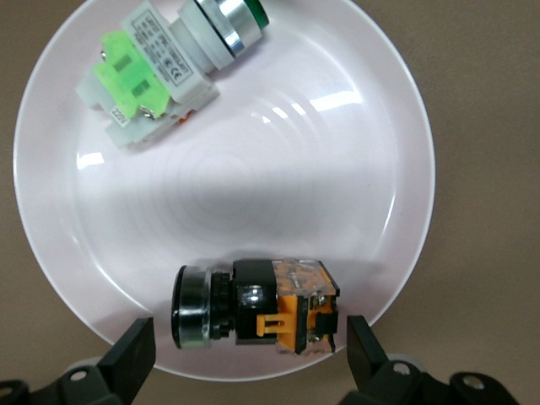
Q: To get the green-topped switch @ <169, 62> sliding toward the orange switch @ <253, 305>, which side of it do I hit, right or left, camera view?
A: Left.
Q: If someone looked at this image through the back of the sheet, on which side of the orange switch @ <253, 305> would they see the green-topped switch @ <169, 62>, right or left?
A: Right.
